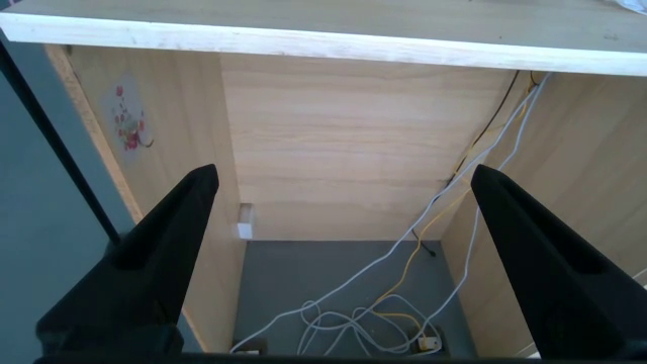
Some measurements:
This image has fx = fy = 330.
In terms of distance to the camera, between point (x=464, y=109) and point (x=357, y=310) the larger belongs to point (x=357, y=310).
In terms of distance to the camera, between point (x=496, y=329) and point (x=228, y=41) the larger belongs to point (x=496, y=329).
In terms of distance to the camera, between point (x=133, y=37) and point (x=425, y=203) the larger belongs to point (x=425, y=203).
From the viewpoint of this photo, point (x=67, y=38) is 268 mm away.
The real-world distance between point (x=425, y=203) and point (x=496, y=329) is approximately 430 mm.
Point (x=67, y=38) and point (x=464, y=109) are 850 mm apart.
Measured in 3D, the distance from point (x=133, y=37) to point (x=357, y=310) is 1046 mm.
